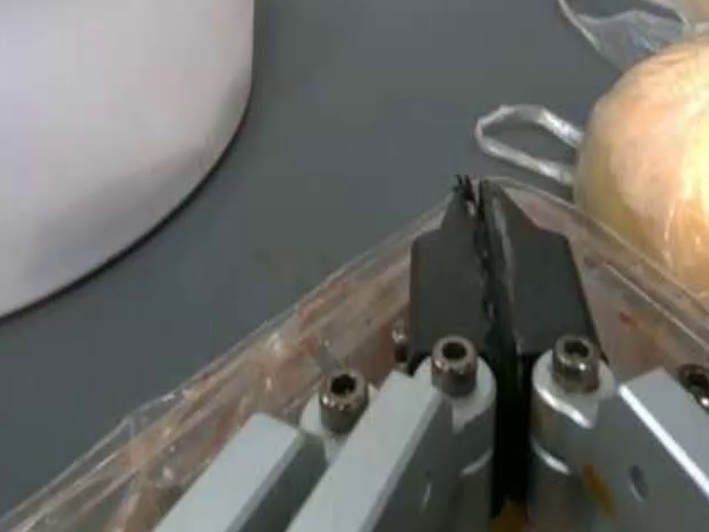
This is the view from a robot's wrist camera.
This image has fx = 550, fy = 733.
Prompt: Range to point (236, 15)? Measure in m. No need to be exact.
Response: 0.19

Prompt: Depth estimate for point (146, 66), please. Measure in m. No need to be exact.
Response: 0.16

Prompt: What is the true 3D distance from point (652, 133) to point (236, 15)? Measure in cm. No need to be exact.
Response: 14

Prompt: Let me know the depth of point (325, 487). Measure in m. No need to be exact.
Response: 0.07

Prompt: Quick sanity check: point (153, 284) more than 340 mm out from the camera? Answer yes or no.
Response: No

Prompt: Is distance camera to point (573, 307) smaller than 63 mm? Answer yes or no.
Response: No

